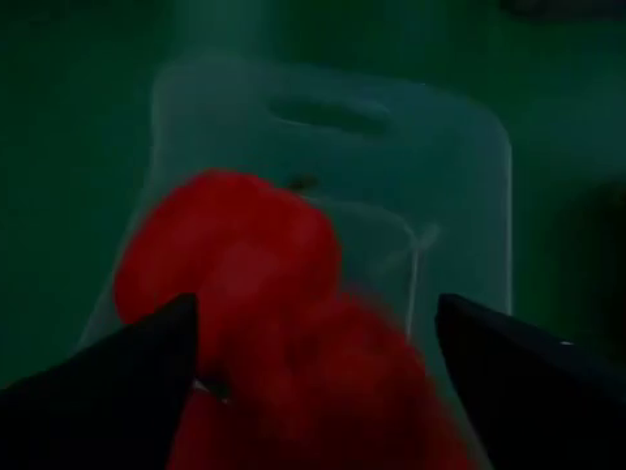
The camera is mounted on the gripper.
real distance the point at (234, 411) to the point at (440, 131): 0.229 m
real distance the point at (134, 133) to the point at (477, 63): 0.248 m
real distance the point at (588, 188) to the point at (86, 62): 0.344 m
the point at (440, 131) depth beyond the point at (234, 411): 0.165 m
nearer the camera, the point at (588, 188) or the point at (477, 63): the point at (588, 188)
the point at (444, 22) camera depth: 0.336 m
distance camera to the point at (86, 62): 0.288 m
